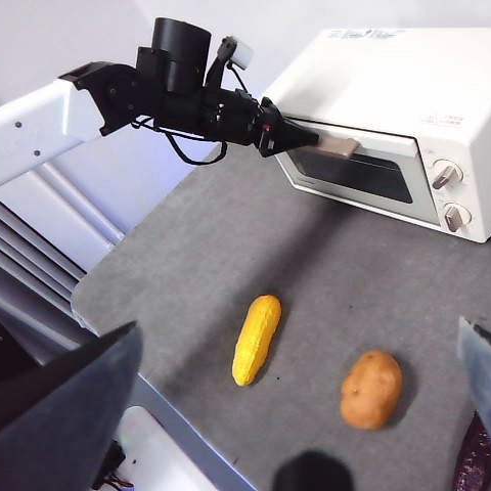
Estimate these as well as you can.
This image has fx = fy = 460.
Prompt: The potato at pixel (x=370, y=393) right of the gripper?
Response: yes

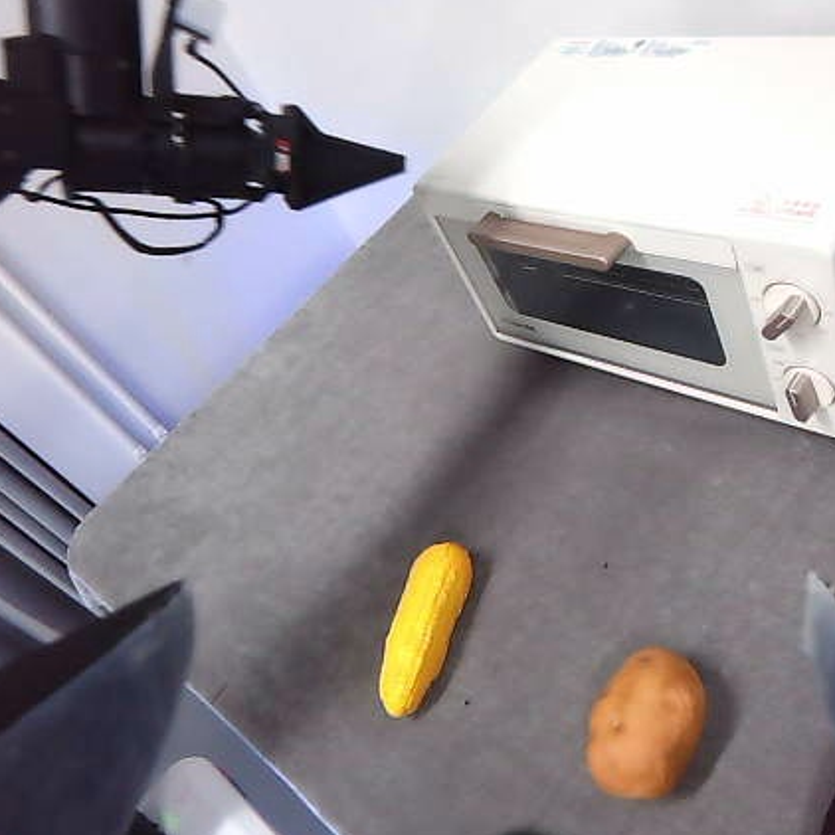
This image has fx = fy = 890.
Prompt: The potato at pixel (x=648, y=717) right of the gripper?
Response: yes

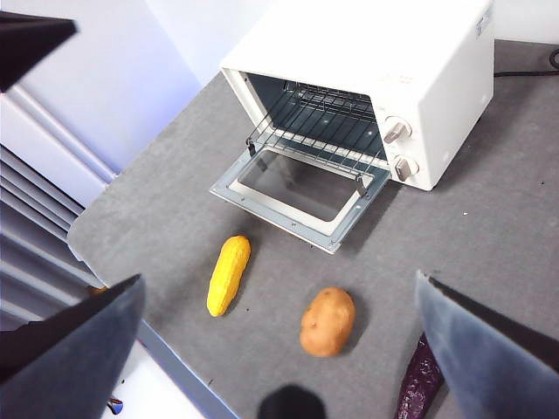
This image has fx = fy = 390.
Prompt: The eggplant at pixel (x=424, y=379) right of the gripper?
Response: yes

